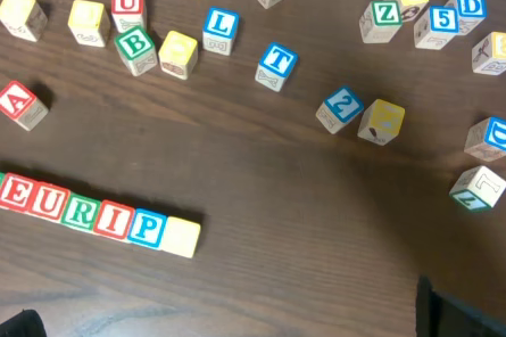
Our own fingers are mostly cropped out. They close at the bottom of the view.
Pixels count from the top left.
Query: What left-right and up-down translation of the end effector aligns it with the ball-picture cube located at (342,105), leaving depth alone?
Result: 11.3 centimeters right; 0.7 centimeters up
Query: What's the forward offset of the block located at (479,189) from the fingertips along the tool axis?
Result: around 24.8 centimeters
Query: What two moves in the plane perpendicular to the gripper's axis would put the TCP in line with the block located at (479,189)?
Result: 23.9 centimeters right; 6.3 centimeters down
